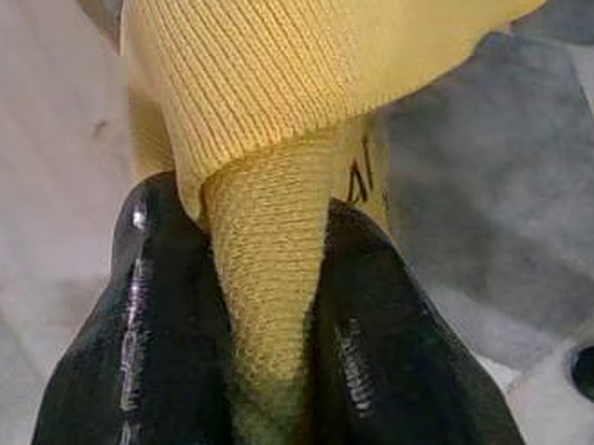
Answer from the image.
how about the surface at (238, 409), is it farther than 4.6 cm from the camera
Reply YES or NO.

YES

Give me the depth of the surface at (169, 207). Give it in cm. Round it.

7 cm

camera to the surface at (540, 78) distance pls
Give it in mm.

992 mm

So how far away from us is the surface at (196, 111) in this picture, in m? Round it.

0.07 m

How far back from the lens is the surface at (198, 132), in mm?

69 mm

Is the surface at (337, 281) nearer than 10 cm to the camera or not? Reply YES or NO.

YES

